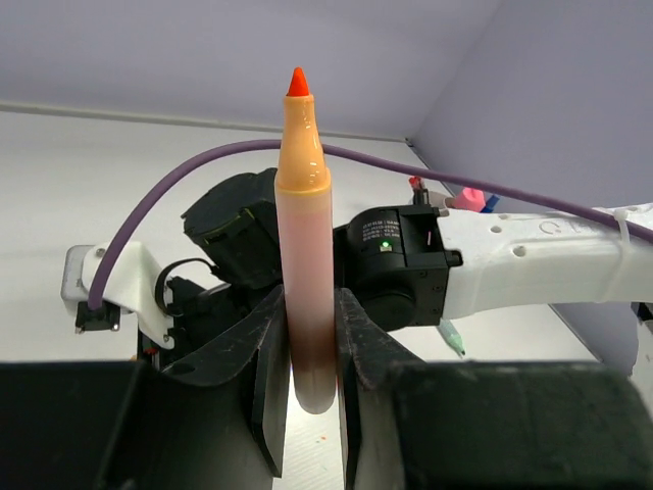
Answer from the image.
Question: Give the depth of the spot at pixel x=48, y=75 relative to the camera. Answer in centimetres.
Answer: 56.6cm

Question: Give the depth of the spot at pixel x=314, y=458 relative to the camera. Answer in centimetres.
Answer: 40.4cm

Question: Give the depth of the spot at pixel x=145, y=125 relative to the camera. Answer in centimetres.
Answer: 64.4cm

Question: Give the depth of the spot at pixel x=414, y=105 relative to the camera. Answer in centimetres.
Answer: 99.7cm

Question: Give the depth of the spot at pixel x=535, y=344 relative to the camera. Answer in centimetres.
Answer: 68.6cm

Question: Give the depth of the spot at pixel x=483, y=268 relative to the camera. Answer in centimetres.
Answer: 24.7cm

